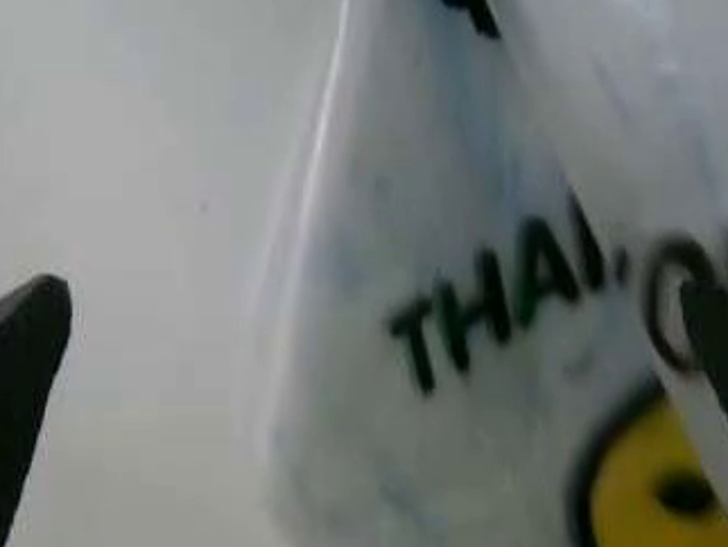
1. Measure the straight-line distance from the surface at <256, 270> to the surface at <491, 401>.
About 9.6 cm.
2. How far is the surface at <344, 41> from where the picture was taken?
Estimated at 23.6 cm.
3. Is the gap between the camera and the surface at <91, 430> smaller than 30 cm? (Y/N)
N
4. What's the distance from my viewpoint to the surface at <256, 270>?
It's about 28.1 cm away.
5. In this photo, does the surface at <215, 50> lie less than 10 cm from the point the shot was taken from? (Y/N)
N
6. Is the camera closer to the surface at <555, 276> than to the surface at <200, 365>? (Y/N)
Y
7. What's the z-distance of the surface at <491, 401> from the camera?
24.8 cm or so.
